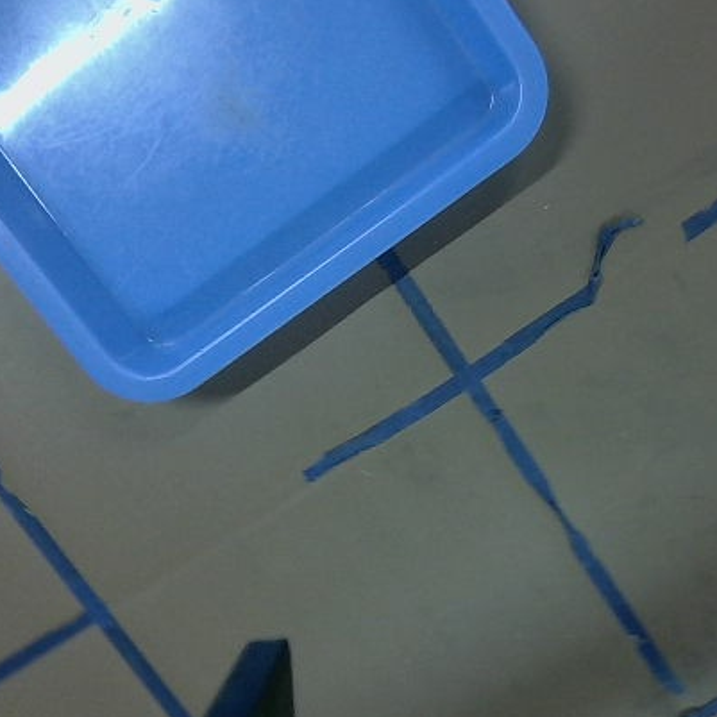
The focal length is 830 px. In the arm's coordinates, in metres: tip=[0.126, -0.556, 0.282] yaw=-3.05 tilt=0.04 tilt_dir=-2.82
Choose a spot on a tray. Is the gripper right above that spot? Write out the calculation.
Tray: pixel (183, 124)
Going straight down, the gripper lands at: (482, 409)
Error right in the picture ≈ -0.148 m
Error up in the picture ≈ 0.150 m
Picture right, in the arm's axes = (cos(yaw), sin(yaw)) = (cos(-3.05), sin(-3.05)) = (-0.996, -0.091)
Picture up, in the arm's axes = (-sin(yaw), cos(yaw)) = (0.091, -0.996)
Move = error right × picture right + error up × picture up = -0.148 × (-0.996, -0.091) + 0.150 × (0.091, -0.996) = (0.161, -0.136) m
New position = tip + move = (0.126, -0.556) + (0.161, -0.136) = (0.287, -0.692) m
Distance to move = √(0.161² + (-0.136)²) = 0.211 m
Lined up (within 0.02 m)? 0.211 ≥ 0.02, so no
